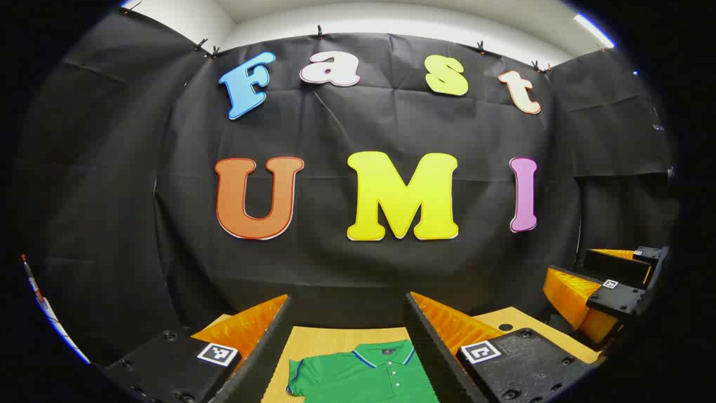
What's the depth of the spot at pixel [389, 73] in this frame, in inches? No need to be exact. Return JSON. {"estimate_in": 28}
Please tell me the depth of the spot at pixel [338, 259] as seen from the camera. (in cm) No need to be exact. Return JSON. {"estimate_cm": 61}
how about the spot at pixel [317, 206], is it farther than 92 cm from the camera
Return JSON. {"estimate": false}
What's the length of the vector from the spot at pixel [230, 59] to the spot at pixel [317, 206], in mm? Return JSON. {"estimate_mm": 891}
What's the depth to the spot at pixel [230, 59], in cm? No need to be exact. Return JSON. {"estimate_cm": 70}
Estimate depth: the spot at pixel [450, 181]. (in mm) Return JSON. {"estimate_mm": 651}
